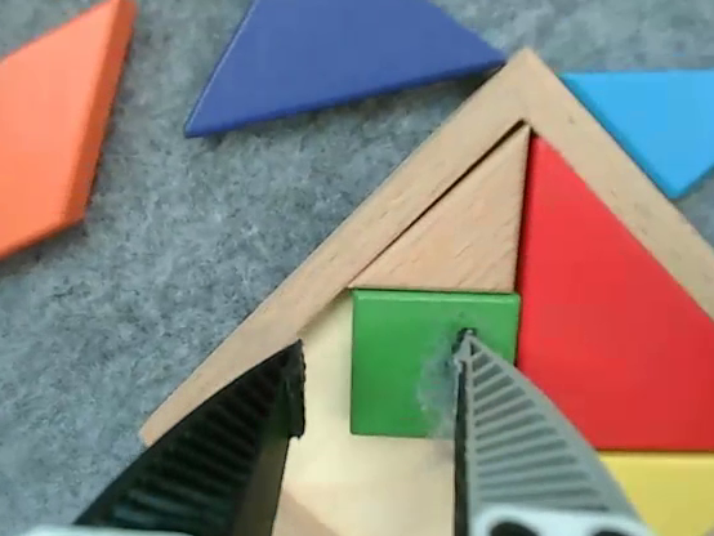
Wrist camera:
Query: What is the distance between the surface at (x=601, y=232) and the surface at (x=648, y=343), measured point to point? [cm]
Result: 2.6 cm
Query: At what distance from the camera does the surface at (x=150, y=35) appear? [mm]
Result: 121 mm
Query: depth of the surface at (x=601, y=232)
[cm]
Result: 11.9 cm
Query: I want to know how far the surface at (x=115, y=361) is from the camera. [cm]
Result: 14.0 cm
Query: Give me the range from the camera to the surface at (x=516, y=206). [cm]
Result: 11.9 cm
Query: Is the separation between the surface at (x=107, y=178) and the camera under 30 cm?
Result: yep
